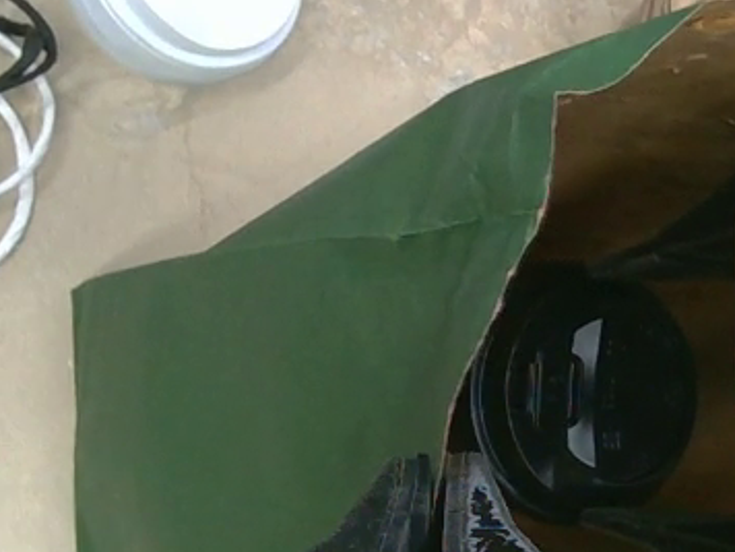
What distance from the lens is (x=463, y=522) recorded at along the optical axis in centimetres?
10.5

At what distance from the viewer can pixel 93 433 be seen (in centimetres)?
32.1

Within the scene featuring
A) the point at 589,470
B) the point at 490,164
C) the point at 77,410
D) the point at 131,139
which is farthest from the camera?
the point at 131,139

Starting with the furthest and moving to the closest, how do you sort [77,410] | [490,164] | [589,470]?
[77,410] > [589,470] > [490,164]

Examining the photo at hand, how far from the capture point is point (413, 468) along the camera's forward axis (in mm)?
131

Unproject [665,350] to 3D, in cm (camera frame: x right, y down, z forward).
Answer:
(9.5, 2.3, 27.1)

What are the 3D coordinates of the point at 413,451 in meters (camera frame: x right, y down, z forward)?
(0.008, 0.028, 0.142)

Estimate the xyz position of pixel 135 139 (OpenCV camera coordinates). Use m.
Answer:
(-0.094, -0.055, 0.385)

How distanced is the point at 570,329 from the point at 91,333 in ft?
0.558

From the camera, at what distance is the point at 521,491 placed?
266mm

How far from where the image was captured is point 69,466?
1.158ft

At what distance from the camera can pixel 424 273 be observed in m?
0.153

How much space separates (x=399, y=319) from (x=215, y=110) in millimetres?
268

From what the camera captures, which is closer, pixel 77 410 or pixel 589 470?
pixel 589 470

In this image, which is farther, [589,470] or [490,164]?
[589,470]

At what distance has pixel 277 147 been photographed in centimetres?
40.9

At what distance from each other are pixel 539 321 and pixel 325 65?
0.664 feet

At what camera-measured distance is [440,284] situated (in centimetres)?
14.9

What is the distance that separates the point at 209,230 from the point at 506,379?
17.0 centimetres

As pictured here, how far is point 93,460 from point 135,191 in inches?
4.59

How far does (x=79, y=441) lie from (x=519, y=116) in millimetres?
246

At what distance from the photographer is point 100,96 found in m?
0.382
